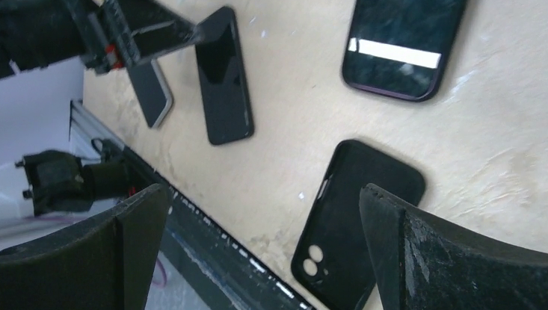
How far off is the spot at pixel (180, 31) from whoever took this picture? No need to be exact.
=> Looks like 30 cm.
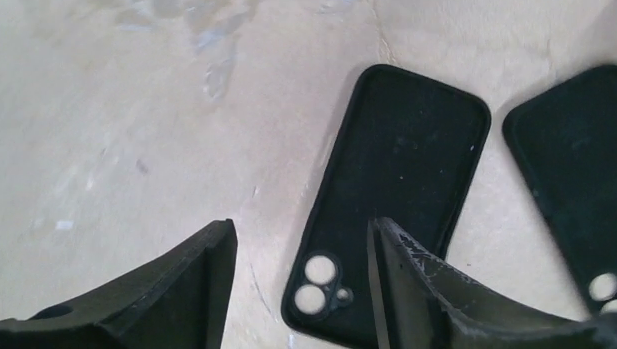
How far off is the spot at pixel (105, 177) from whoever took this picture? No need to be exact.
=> Looks like 24 cm.
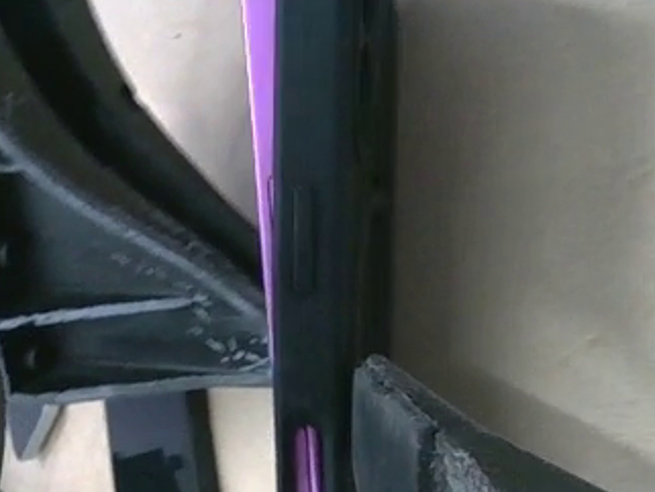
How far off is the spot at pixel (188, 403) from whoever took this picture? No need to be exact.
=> Looks like 29 cm.
